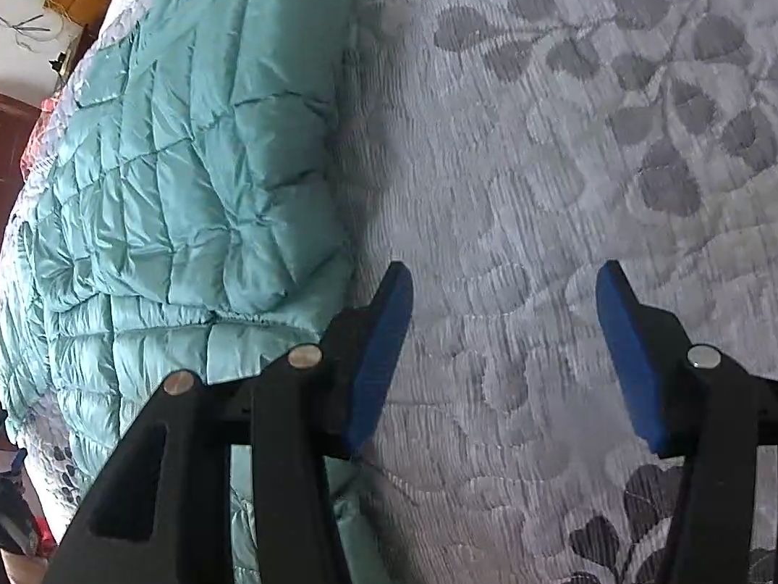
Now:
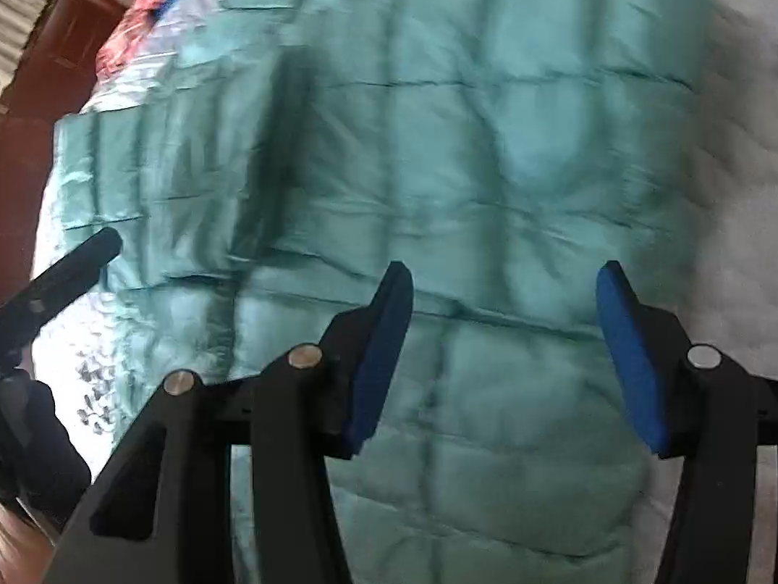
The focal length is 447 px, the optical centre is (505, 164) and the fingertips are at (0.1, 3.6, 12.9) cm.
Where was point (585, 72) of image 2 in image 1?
[225, 112]
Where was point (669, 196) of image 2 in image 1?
[280, 196]
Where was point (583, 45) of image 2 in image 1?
[225, 89]
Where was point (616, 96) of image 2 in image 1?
[240, 125]
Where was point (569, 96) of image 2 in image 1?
[222, 134]
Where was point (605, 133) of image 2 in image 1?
[244, 156]
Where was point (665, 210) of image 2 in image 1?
[273, 208]
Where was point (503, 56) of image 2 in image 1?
[195, 112]
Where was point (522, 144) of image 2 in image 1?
[216, 178]
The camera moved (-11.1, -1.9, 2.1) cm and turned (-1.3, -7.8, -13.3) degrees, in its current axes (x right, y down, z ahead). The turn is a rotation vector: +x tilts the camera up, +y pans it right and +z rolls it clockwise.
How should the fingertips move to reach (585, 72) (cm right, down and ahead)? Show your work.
Same point in image 1: (225, 112)
Lens distortion: too large to triangulate
Depth ≈ 15.3 cm
Right of the camera = (x - centre x) × depth / focal length = (585 - 505) × 15.3 / 447 = 2.7 cm
Down from the camera = (y - centre y) × depth / focal length = (72 - 164) × 15.3 / 447 = -3.1 cm
Offset = (right, down, depth) - fingertips = (2.7, -3.1, 15.3) - (0.1, 3.6, 12.9) = (2.6, -6.7, 2.4) cm
Between the fingers? no
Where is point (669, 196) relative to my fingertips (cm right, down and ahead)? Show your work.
Same point in image 1: (280, 196)
Lens distortion: too large to triangulate
Depth ≈ 14.4 cm
Right of the camera ≈ 5.6 cm
Down from the camera ≈ 1.1 cm
Offset = (right, down, depth) - fingertips = (5.6, 1.1, 14.4) - (0.1, 3.6, 12.9) = (5.5, -2.5, 1.5) cm
Between the fingers? no
